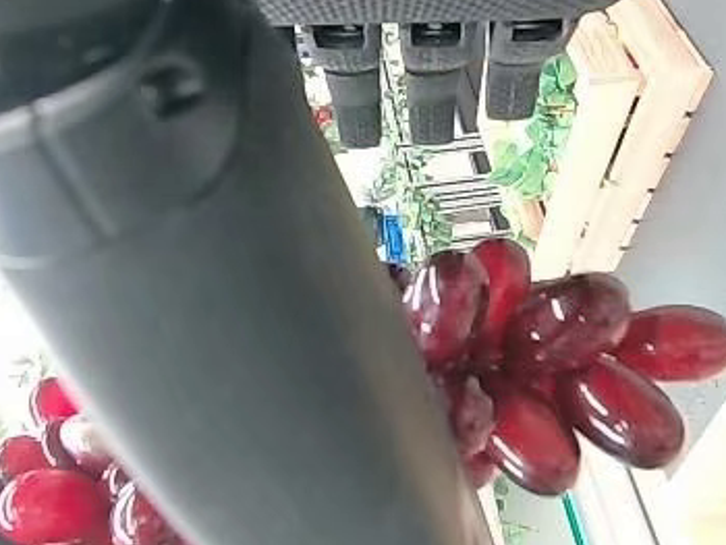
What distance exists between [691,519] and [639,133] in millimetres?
398

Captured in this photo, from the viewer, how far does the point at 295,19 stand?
0.09m

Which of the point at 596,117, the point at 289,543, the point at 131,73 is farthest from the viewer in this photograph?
the point at 596,117

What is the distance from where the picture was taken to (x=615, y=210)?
81.7 cm

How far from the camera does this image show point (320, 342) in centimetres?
6.5

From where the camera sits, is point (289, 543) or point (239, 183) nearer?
point (239, 183)

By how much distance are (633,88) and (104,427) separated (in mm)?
717

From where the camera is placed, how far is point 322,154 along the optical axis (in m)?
0.07

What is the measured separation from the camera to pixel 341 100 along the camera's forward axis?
0.17m

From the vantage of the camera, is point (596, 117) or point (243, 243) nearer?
point (243, 243)

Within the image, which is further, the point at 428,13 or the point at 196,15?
the point at 428,13

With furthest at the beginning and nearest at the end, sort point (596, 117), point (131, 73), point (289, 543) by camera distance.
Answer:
point (596, 117) > point (289, 543) > point (131, 73)

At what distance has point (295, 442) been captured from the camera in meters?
0.07

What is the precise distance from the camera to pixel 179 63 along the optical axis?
5.0cm

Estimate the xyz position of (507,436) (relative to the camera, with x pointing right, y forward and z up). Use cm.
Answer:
(2.8, 12.7, -3.1)

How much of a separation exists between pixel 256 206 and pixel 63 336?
2.3cm

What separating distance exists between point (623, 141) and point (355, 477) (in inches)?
28.62

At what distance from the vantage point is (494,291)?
0.13 metres

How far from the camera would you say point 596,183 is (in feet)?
2.54

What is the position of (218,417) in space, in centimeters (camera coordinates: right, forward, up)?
(-1.5, 6.4, -1.4)

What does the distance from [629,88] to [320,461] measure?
70.3 cm

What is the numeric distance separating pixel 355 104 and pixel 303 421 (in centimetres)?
11.9

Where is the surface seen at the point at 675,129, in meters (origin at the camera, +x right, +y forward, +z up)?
(0.359, 0.717, 0.167)
